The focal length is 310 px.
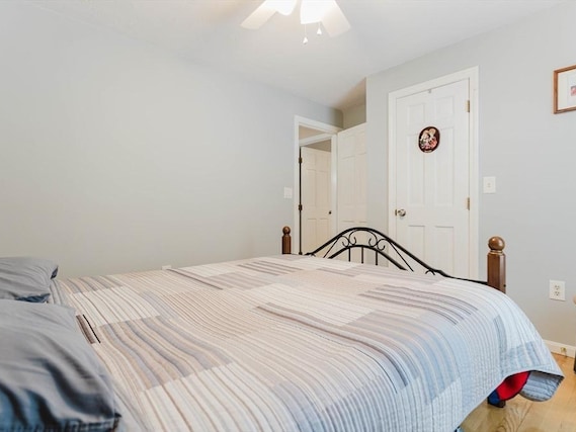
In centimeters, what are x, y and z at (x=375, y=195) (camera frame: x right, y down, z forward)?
(90, -21, 321)

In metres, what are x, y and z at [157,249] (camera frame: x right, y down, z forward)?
(-1.11, 0.28, 2.54)

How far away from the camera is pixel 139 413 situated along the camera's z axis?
0.47 metres

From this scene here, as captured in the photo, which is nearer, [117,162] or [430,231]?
[117,162]

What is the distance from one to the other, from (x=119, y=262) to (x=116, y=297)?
134cm

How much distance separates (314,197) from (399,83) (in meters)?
2.16

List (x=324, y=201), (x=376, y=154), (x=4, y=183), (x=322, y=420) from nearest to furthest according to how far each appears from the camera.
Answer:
(x=322, y=420) → (x=4, y=183) → (x=376, y=154) → (x=324, y=201)

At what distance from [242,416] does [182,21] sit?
8.33 feet

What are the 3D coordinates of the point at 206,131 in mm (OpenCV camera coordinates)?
(-776, -801, 2848)

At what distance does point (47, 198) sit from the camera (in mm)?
2028

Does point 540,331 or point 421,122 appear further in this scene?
point 421,122

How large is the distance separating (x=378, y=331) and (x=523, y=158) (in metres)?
2.23

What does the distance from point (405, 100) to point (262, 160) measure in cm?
151

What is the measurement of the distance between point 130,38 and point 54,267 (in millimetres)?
1939

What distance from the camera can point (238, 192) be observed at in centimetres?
309

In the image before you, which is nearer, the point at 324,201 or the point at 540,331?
the point at 540,331

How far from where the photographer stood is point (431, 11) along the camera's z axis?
2.18m

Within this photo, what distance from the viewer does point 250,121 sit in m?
3.18

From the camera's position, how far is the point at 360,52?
2684mm

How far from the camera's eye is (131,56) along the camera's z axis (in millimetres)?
2390

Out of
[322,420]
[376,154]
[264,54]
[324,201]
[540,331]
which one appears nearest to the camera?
[322,420]

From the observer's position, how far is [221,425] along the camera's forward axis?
456 millimetres

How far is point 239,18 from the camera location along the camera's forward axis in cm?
219
